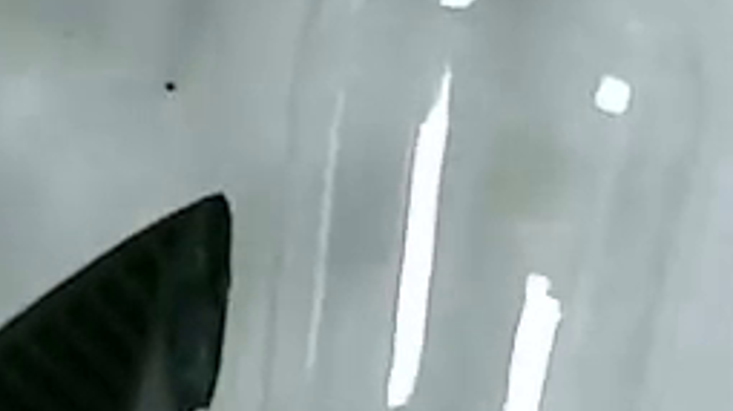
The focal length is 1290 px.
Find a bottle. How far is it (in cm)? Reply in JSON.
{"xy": [498, 107], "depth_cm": 15.0}
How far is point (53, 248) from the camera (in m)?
0.148
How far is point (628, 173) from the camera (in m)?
0.157
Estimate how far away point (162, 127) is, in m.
0.145
